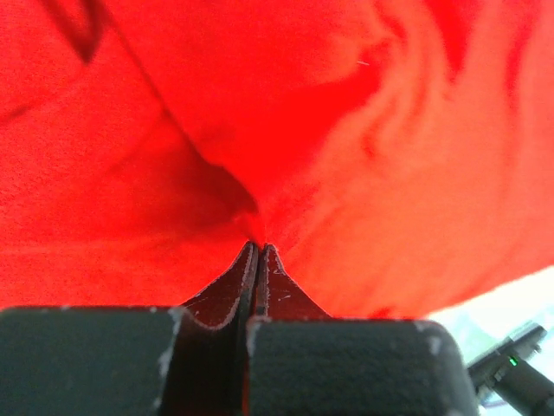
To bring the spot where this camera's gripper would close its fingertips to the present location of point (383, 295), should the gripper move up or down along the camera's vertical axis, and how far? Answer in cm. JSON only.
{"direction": "down", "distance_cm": 5.0}

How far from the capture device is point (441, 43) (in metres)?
0.184

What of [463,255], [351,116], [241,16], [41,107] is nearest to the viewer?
[41,107]

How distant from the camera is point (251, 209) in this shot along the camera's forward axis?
6.50 inches

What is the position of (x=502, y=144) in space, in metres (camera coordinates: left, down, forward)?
(-0.174, -0.051, 0.258)

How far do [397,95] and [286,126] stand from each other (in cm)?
6.9

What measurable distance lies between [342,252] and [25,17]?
190 mm

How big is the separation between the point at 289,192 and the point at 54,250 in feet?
0.342

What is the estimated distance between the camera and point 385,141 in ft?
0.625

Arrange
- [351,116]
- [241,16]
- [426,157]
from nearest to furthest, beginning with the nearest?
[241,16] → [351,116] → [426,157]

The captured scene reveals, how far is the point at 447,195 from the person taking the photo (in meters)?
0.252

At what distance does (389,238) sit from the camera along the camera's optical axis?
9.49 inches

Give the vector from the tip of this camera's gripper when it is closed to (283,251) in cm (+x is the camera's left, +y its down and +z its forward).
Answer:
(-1.0, 0.6, 4.3)

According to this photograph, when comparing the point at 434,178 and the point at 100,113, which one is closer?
the point at 100,113

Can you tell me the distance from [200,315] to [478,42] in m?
0.220

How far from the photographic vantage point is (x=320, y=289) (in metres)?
0.228

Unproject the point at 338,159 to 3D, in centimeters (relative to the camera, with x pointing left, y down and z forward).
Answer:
(-3.3, -2.6, 17.8)

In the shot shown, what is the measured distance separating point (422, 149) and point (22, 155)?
0.203m

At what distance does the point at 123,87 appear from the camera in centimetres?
11.9

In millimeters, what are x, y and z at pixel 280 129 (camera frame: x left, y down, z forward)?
(-2, -37, 157)

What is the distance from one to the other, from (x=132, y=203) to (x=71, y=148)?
0.103 ft

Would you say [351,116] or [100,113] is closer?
[100,113]

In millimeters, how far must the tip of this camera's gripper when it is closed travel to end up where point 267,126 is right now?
56

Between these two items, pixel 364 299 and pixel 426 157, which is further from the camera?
pixel 364 299

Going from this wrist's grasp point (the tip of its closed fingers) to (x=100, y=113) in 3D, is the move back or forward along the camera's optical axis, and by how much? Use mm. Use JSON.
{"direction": "back", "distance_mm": 31}

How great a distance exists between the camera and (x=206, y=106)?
137 mm

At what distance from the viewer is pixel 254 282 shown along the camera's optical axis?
10.1 centimetres
